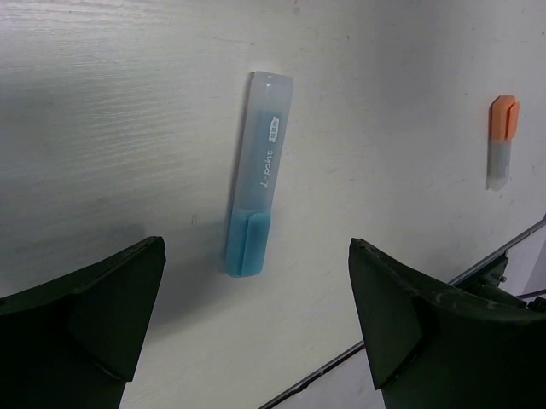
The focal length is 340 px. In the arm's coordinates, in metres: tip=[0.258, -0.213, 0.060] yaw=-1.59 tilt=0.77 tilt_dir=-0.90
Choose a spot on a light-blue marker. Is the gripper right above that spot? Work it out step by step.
Light-blue marker: pixel (270, 97)
Spot straight below the gripper: (206, 209)
Gap right in the picture: about 0.034 m
Gap up in the picture: about 0.058 m
Picture right, in the arm's axes = (cos(yaw), sin(yaw)) = (cos(-1.59), sin(-1.59)) = (-0.019, -1.000)
Picture up, in the arm's axes = (-sin(yaw), cos(yaw)) = (1.000, -0.019)
Move = gap right * picture right + gap up * picture up = 0.034 * (-0.019, -1.000) + 0.058 * (1.000, -0.019) = (0.057, -0.035) m
Goal = tip + move = (0.258, -0.213) + (0.057, -0.035) = (0.315, -0.248) m
Length of the move = sqrt(0.057^2 + (-0.035)^2) = 0.067 m
Lined up (within 0.02 m)? 0.067 >= 0.02, so no
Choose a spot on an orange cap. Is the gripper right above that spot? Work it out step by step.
Orange cap: pixel (505, 108)
Spot straight below the gripper: (206, 209)
Gap right in the picture: about 0.309 m
Gap up in the picture: about 0.031 m
Picture right, in the arm's axes = (cos(yaw), sin(yaw)) = (cos(-1.59), sin(-1.59)) = (-0.019, -1.000)
Picture up, in the arm's axes = (-sin(yaw), cos(yaw)) = (1.000, -0.019)
Move = gap right * picture right + gap up * picture up = 0.309 * (-0.019, -1.000) + 0.031 * (1.000, -0.019) = (0.025, -0.310) m
Goal = tip + move = (0.258, -0.213) + (0.025, -0.310) = (0.283, -0.523) m
Length of the move = sqrt(0.025^2 + (-0.310)^2) = 0.311 m
Lined up (within 0.02 m)? 0.311 >= 0.02, so no
